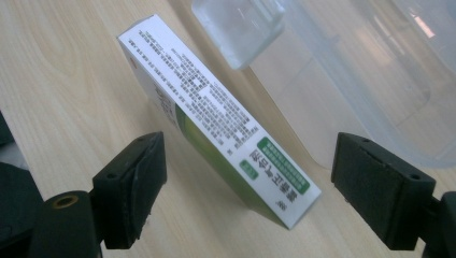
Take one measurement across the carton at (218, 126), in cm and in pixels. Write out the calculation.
True size ≈ 13.3 cm
Endpoints: (128, 28), (301, 216)
Apparent size = √((301 - 128)² + (216 - 28)²) = 255 px
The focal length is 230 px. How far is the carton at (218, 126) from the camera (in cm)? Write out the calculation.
Depth = focal length × true size / apparent size = 230 × 13.3 / 255 = 12.0 cm
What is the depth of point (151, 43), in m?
0.12
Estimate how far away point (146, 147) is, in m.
0.08
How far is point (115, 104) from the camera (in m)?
0.21
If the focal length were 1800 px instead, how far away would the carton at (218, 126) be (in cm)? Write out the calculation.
Depth = focal length × true size / apparent size = 1800 × 13.3 / 255 = 93.9 cm
